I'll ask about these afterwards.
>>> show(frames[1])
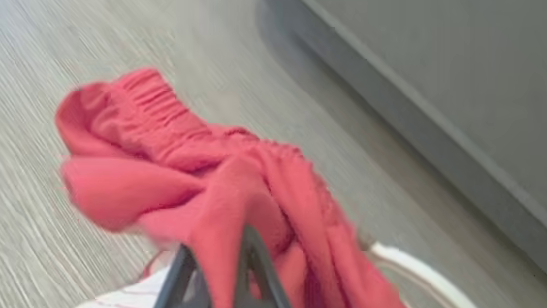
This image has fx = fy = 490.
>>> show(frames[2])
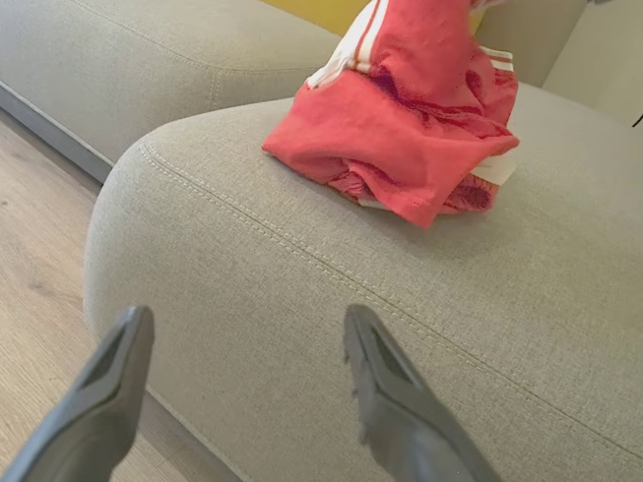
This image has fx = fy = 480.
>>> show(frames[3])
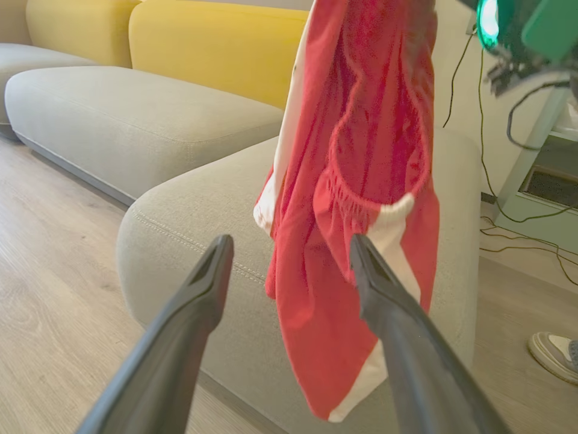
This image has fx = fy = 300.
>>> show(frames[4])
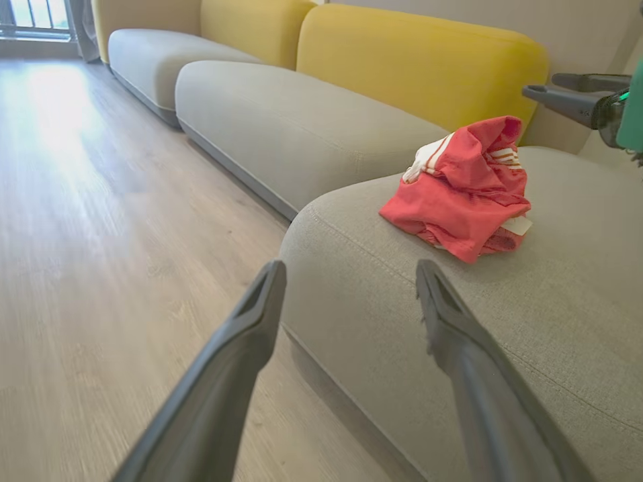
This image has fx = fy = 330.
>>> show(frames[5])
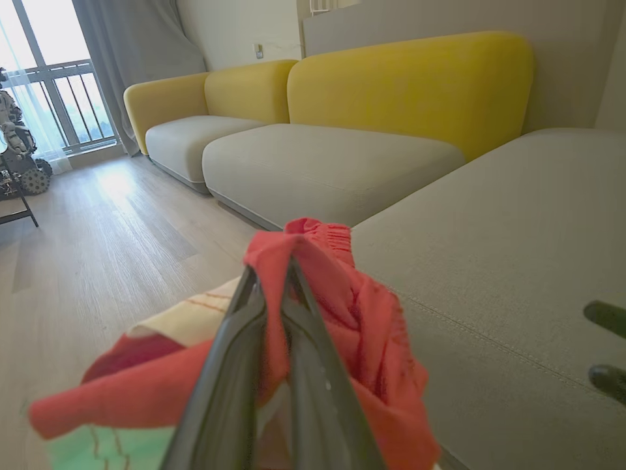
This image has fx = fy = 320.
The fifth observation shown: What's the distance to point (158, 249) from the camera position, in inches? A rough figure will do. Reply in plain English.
It's roughly 56in from the lens.
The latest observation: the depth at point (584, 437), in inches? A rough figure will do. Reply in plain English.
Roughly 15in.
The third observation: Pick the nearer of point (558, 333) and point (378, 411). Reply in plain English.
Point (378, 411) is in front.
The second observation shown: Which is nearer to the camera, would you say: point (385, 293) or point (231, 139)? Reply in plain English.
I'd say point (385, 293).
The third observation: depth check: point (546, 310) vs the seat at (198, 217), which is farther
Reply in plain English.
It would be point (546, 310).
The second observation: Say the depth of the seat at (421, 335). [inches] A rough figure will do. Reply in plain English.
About 13in.
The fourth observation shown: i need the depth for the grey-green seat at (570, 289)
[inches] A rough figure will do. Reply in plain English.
That's 14in.
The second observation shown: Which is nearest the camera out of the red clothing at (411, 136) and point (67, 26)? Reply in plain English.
The red clothing at (411, 136), by the look of it.
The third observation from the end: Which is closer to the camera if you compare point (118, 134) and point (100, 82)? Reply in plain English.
Point (118, 134).
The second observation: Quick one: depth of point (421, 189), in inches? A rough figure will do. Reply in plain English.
13in from the camera.
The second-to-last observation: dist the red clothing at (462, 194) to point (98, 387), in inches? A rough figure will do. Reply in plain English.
Best guess: 26in.
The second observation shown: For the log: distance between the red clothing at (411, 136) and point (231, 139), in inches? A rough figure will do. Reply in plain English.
Approximately 7in.
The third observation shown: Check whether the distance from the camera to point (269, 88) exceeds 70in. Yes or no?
no
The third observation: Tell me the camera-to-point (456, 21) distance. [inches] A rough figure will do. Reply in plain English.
I'd say 45in.
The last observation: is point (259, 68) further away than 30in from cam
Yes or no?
yes
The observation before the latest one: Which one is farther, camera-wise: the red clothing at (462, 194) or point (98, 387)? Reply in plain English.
Point (98, 387) is more distant.
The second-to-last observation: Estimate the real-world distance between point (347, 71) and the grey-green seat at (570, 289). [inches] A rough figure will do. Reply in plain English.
Close to 55in.
